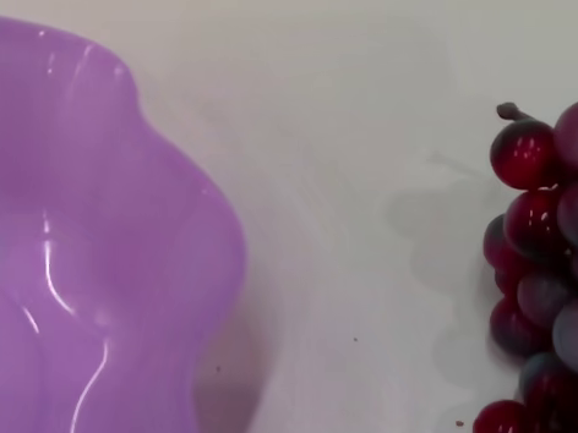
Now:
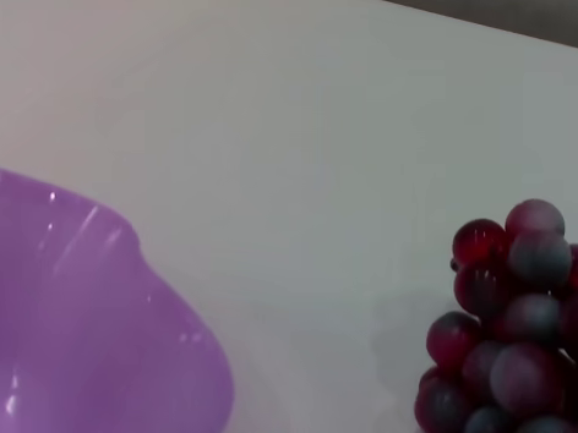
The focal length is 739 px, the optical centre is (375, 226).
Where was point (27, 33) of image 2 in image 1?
out of view
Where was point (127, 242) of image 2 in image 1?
[126, 86]
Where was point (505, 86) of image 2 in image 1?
out of view
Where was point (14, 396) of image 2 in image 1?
[46, 232]
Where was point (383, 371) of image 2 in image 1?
[406, 195]
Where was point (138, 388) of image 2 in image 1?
[156, 238]
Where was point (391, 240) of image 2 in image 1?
[417, 43]
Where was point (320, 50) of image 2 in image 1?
out of view
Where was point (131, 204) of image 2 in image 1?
[139, 11]
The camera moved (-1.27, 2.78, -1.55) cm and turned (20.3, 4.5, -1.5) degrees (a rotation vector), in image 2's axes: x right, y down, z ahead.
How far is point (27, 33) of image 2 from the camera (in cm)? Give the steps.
In image 1: out of view, so can't triangulate
Depth by eye ≈ 42.1 cm
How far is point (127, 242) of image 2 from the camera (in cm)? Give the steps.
In image 1: (126, 86)
Lens distortion: small
With the camera's turn undone = (126, 86) rotated by (-20.3, -4.5, 1.5) degrees = (61, 343)
Parallax in y = 343 - 242 = 101 px
Pixels from centre = 343 - 226 = 117 px
Depth = (focal length × move down - pixels from centre × move ahead) / parallax = (739 × 2.78 - 117 × (-1.55)) / 101 = (2054.42 - (-181.35)) / 101 = 2235.77 / 101 = 22.1 cm
